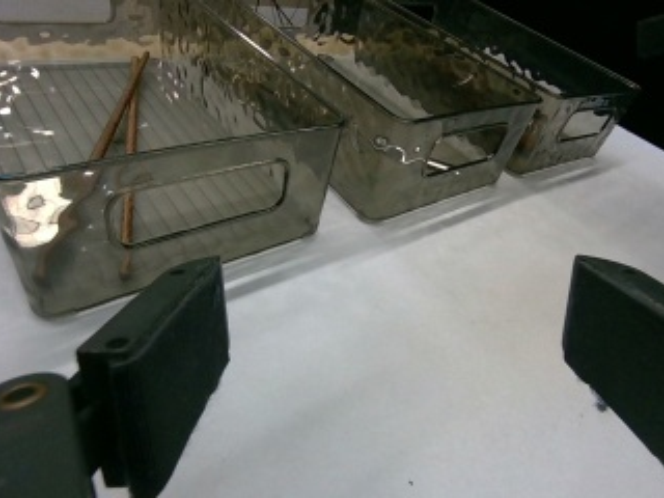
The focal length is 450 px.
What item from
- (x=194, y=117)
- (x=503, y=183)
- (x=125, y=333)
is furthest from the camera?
(x=503, y=183)

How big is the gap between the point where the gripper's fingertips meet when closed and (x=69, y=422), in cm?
7.7

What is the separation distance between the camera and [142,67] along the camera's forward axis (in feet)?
1.225

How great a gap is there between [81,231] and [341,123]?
0.126 m

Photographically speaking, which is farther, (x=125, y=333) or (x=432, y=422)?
(x=432, y=422)

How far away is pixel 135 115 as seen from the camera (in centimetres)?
32.2

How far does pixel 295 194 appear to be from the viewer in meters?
0.241

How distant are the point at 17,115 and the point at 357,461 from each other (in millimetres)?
304

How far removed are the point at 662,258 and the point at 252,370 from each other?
337 mm

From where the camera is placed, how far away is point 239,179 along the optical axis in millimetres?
301

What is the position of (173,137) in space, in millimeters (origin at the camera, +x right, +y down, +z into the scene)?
(-110, -77, 321)

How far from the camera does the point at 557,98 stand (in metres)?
0.346

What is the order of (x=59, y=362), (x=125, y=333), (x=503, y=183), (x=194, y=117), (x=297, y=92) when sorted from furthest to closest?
(x=503, y=183)
(x=194, y=117)
(x=297, y=92)
(x=59, y=362)
(x=125, y=333)

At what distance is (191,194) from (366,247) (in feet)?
0.367

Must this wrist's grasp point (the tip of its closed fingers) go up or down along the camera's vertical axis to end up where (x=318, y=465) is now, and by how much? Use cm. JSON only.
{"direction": "down", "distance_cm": 7.8}

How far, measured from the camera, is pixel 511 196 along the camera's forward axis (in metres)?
0.366

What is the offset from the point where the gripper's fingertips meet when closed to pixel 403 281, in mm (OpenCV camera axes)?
(26, 12, 153)

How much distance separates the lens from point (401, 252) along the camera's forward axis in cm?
28.5

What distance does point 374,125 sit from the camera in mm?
261

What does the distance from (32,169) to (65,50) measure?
0.152 meters

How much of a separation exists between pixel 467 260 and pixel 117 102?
0.914ft

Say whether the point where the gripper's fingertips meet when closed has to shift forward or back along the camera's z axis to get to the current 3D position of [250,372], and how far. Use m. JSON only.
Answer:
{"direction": "forward", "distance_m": 0.090}

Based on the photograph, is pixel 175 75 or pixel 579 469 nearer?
pixel 579 469

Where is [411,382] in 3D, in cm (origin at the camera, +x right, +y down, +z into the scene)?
(3.9, 6.4, 21.4)

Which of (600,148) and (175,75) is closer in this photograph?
(175,75)

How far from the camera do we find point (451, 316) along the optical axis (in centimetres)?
25.2

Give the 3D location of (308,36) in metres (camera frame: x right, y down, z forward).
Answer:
(-0.024, -0.226, 0.480)
